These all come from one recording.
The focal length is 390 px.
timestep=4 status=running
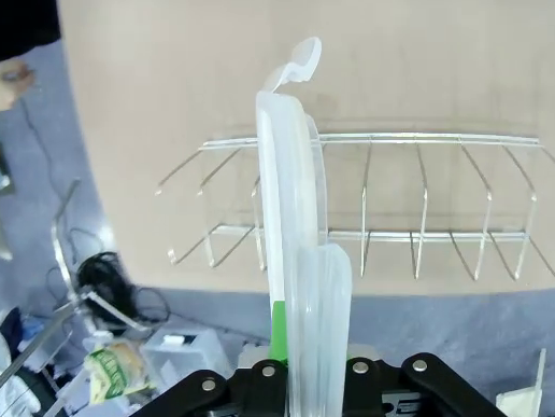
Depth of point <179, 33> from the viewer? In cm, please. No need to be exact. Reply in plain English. It's roughly 32 centimeters from the lens.
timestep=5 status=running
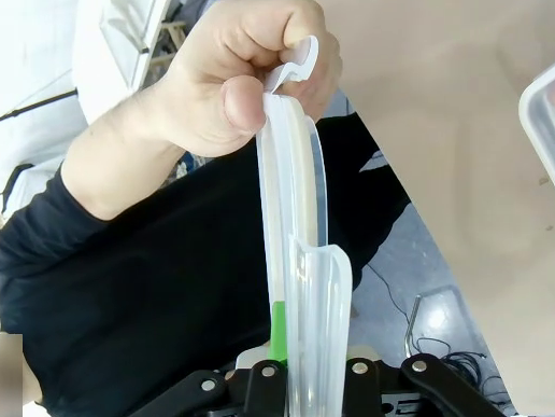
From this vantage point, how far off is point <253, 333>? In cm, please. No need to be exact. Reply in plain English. Depth: 52 centimeters.
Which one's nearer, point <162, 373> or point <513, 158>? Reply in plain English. Looks like point <513, 158>.
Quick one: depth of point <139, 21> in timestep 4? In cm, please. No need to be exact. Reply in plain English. 32 centimeters, roughly.
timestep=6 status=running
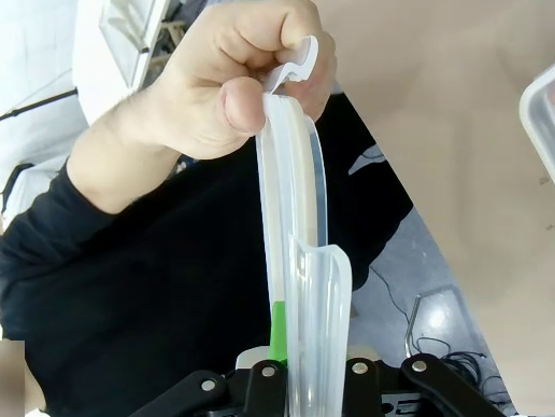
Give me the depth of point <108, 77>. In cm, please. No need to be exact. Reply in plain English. Approximately 116 centimeters.
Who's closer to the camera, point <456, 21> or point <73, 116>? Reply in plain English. Point <456, 21> sits closer.
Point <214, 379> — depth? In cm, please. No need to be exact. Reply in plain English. Estimated at 10 centimeters.
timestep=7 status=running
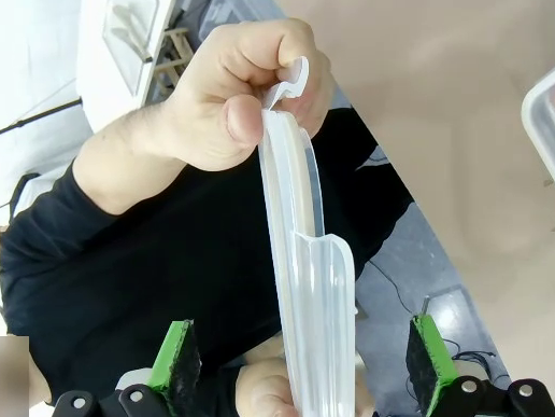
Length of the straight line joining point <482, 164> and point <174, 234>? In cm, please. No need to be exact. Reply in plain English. I get 40 centimeters.
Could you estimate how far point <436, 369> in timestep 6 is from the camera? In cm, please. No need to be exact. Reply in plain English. 10 centimeters.
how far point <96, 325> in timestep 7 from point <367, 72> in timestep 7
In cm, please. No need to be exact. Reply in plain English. approx 49 centimeters
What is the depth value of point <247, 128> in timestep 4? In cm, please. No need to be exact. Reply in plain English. Point <247, 128> in timestep 4 sits about 34 centimeters away.
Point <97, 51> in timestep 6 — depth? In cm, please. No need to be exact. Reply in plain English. I'd say 115 centimeters.
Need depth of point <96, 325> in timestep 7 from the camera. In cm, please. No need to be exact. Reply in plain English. 45 centimeters from the camera.
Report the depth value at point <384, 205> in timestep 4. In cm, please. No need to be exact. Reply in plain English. Its depth is about 34 centimeters.
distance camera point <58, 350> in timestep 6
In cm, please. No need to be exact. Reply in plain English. That's 42 centimeters.
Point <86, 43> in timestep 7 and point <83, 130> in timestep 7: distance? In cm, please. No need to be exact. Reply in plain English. Straight line: 132 centimeters.
